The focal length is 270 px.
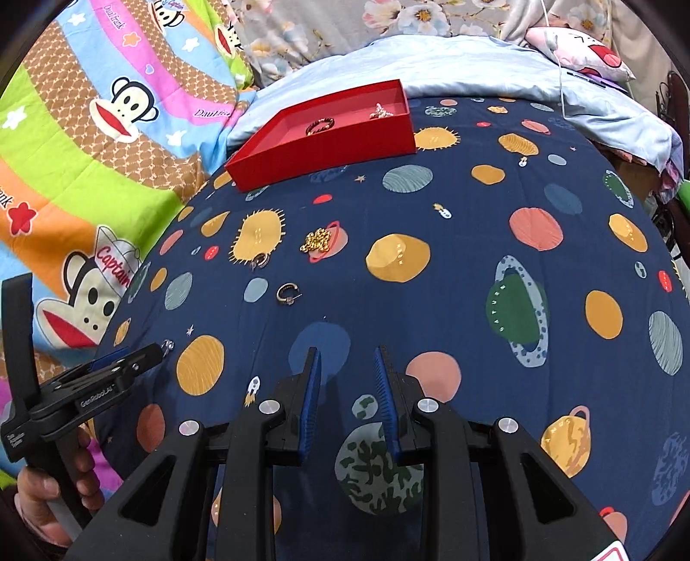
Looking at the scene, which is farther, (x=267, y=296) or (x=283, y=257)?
(x=283, y=257)

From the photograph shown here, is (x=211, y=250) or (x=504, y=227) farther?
(x=211, y=250)

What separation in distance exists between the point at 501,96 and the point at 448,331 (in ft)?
1.621

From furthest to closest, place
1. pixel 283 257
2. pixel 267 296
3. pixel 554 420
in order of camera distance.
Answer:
pixel 283 257 → pixel 267 296 → pixel 554 420

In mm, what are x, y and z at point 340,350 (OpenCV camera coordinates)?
(-4, 37, 161)

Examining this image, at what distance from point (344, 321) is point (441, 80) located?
478mm

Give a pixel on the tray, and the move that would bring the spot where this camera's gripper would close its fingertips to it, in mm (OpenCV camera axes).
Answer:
(328, 147), offset (-22, -197, 141)

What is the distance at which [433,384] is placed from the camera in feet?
0.432

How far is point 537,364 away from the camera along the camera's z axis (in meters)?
0.115

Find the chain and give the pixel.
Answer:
(317, 241)

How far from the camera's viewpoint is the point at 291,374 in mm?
161

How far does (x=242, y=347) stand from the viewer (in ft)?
0.604

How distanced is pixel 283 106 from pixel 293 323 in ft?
1.832

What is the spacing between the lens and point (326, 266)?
205 millimetres

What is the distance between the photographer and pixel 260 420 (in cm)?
7.0

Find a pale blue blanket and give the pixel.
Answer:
(475, 65)

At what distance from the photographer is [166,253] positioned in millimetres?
320

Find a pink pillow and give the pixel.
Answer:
(582,54)

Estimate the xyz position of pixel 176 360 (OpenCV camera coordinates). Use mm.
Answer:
(-151, 62, 195)

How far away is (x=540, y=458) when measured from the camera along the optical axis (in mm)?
48

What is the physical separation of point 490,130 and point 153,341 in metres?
0.470
